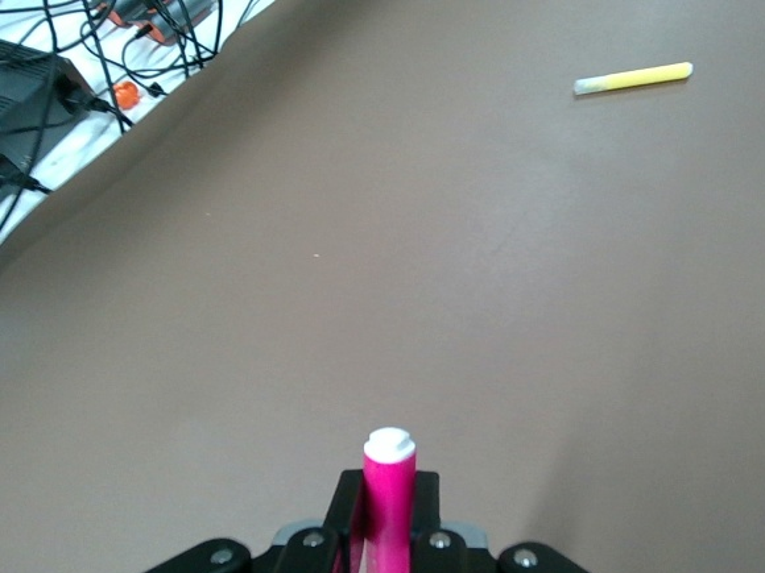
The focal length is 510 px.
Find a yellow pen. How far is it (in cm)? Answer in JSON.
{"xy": [675, 71], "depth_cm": 56.7}
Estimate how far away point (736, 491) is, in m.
0.38
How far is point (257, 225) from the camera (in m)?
0.52
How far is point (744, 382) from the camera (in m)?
0.41
